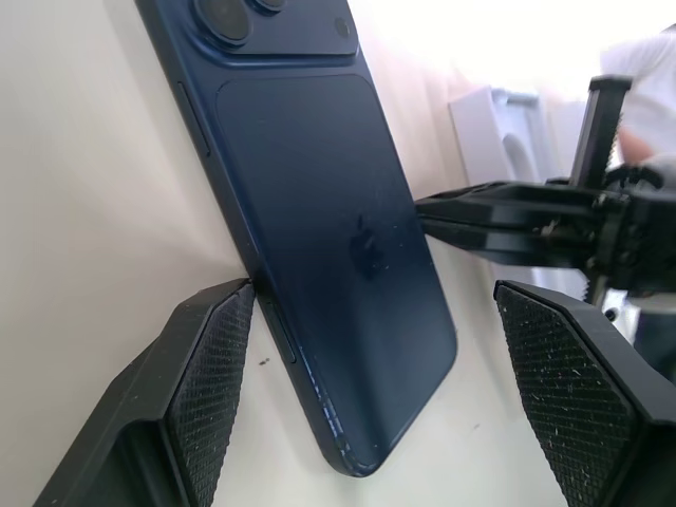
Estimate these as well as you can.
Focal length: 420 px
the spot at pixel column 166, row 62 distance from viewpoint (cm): 9.1
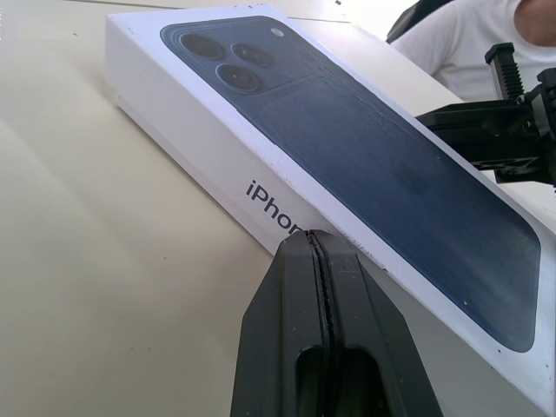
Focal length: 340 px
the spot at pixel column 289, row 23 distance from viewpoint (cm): 17.7
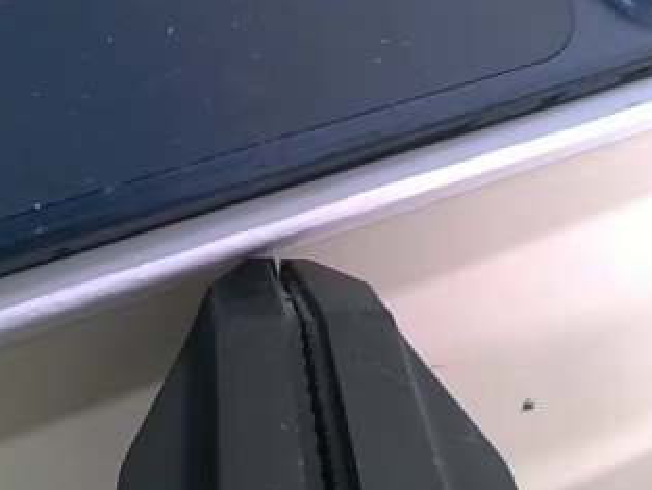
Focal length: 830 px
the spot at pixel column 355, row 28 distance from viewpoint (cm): 9.4
